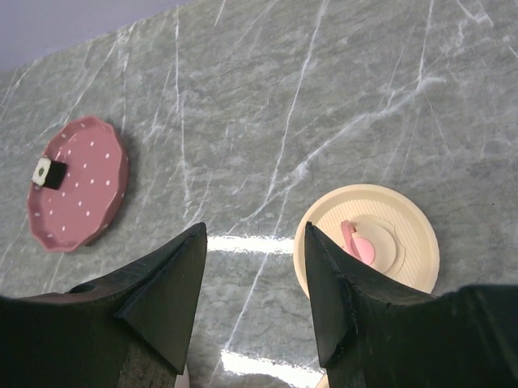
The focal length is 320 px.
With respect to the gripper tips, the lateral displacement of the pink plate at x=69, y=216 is 27.3 centimeters left.
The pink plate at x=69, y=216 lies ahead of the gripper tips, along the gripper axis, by 17.5 centimeters.
